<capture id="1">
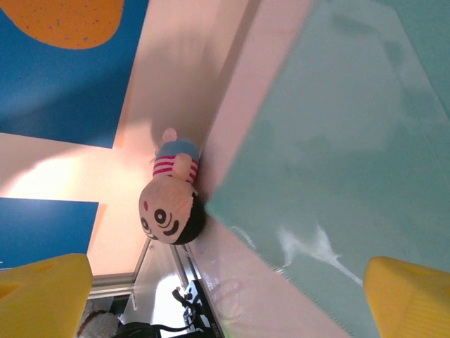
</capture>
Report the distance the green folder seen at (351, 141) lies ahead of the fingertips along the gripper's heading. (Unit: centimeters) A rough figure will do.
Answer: 16 cm
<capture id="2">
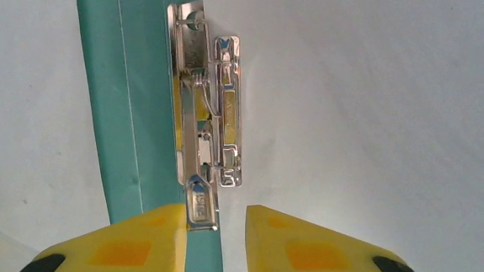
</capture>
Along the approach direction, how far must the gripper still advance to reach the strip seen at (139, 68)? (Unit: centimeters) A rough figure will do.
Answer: 7 cm
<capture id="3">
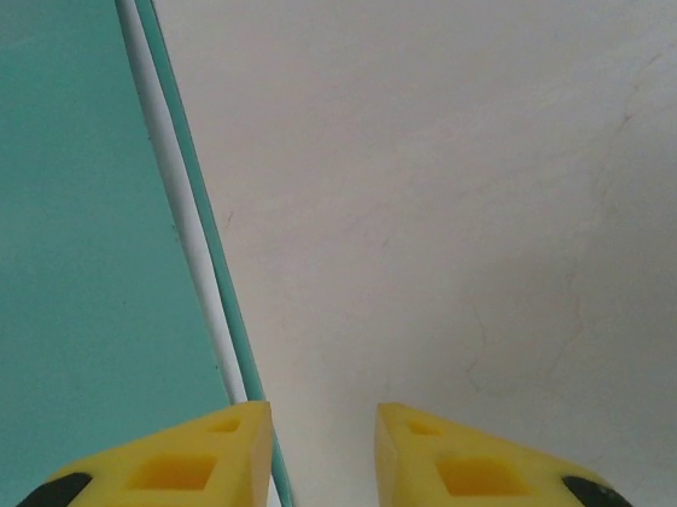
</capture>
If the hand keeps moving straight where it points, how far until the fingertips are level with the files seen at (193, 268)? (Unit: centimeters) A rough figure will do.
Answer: 9 cm
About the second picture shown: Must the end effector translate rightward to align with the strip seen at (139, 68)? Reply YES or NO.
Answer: NO
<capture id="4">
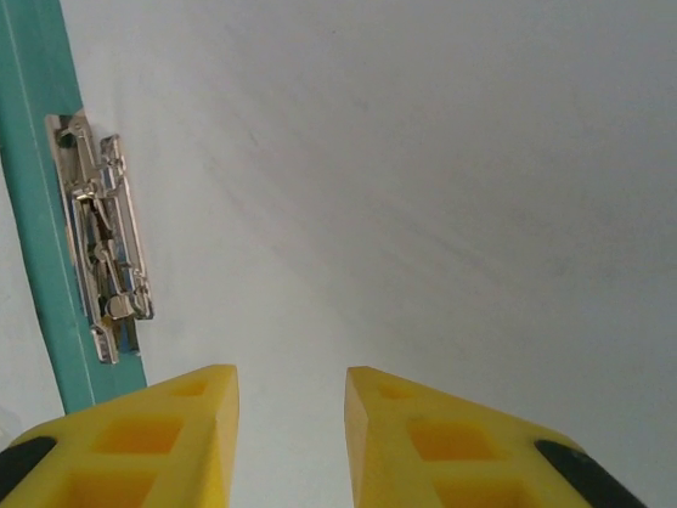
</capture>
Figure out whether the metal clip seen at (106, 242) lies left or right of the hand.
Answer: Left
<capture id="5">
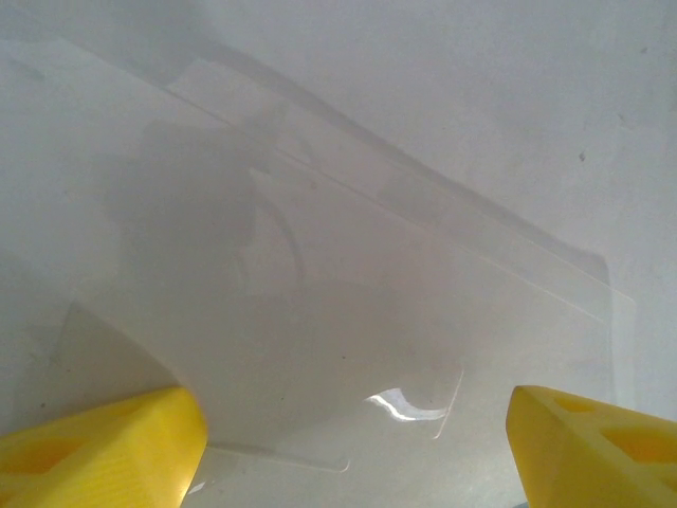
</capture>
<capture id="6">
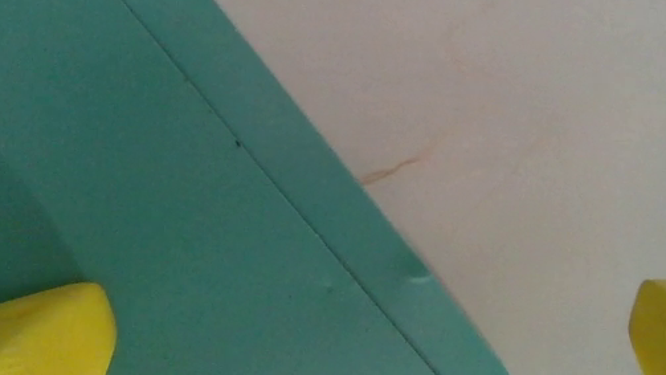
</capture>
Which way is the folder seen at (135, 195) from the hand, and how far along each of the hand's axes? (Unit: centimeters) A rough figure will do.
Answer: 4 cm left / 2 cm up / 1 cm forward
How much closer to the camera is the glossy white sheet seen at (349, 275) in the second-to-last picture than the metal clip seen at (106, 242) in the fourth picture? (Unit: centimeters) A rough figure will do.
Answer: 9 cm
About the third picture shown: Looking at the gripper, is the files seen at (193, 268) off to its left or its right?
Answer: Left
